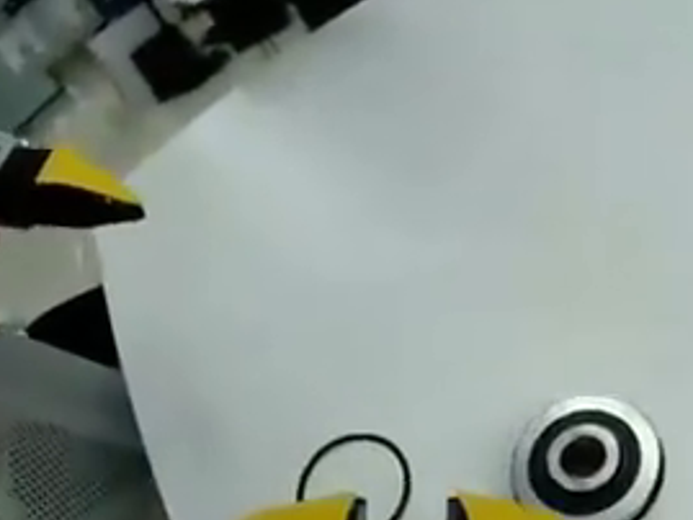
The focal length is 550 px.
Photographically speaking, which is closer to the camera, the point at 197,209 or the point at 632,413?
the point at 632,413

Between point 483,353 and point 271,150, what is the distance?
24.6cm

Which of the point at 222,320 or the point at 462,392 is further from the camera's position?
the point at 222,320

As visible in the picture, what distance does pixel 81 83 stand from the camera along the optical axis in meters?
4.15

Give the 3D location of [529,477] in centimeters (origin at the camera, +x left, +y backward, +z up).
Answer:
(-4.8, -13.3, -5.9)

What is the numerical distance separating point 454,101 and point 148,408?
0.25 metres

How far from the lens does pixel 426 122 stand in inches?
12.36

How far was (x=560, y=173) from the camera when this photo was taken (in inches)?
9.16

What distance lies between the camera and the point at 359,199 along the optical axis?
29.1 cm

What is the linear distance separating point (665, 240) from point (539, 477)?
0.11m

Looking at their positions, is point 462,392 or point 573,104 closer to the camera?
point 462,392

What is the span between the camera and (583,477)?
0.409 feet

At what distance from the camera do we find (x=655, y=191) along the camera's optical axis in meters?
0.20

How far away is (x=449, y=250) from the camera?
0.765 ft

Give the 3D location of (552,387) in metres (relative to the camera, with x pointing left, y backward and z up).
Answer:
(-0.067, -0.168, -0.043)

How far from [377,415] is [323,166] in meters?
0.18

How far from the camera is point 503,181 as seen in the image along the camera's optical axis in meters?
0.25

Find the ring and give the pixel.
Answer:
[354,474]
